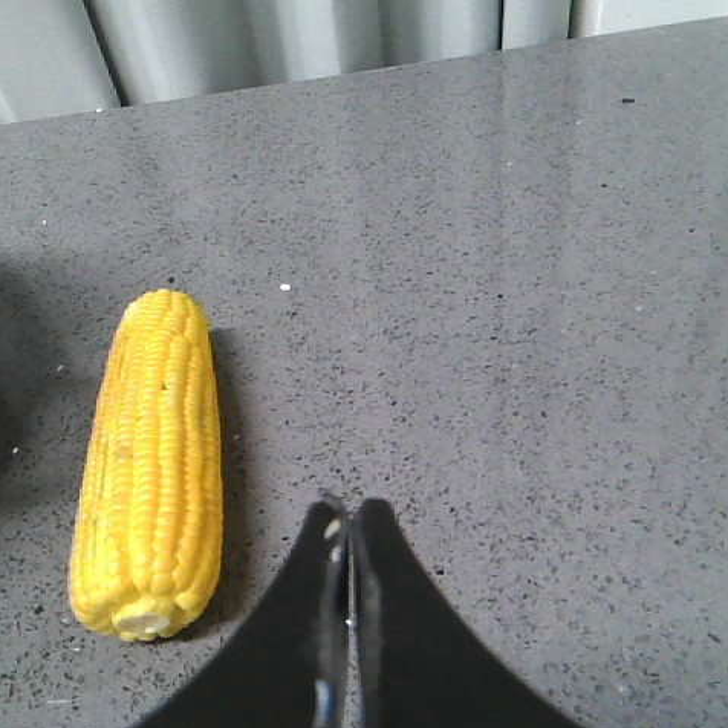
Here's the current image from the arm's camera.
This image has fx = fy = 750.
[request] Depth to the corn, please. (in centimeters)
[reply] Estimated at 24.0 cm.
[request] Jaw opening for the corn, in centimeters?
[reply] 4.9 cm, roughly.
